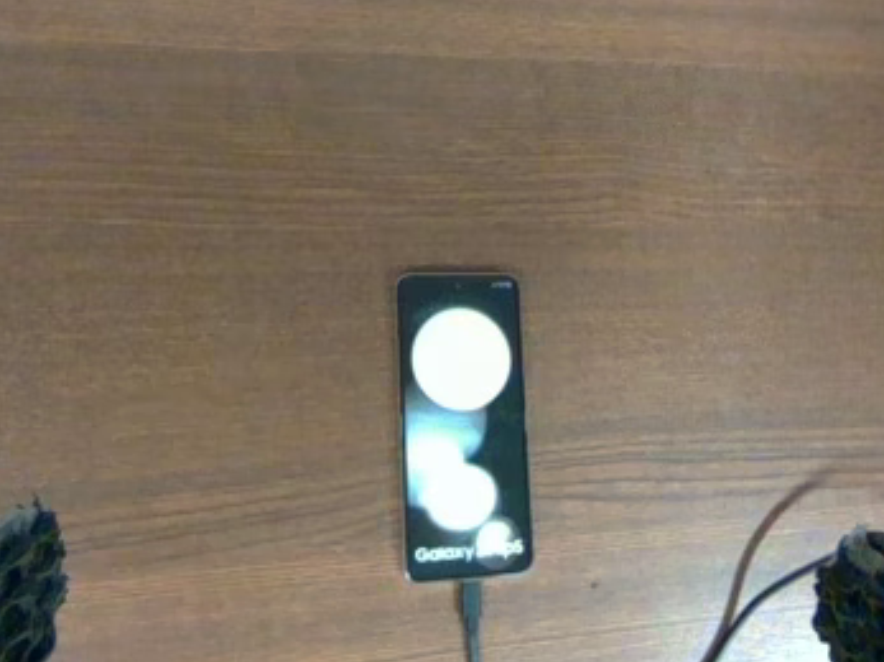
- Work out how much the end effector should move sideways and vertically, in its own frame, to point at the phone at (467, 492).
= Right by 0.4 cm; down by 23.1 cm
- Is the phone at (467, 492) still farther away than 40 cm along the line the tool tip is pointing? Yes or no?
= No
